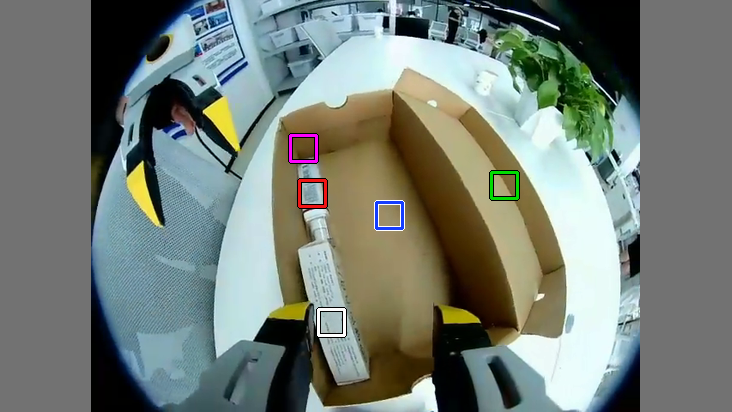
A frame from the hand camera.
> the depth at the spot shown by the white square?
11.8 centimeters
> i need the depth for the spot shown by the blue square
21.7 centimeters
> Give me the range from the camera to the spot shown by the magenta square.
23.4 centimeters
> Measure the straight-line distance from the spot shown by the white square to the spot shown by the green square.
26.9 centimeters
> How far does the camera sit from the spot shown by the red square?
19.9 centimeters
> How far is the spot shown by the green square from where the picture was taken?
20.9 centimeters
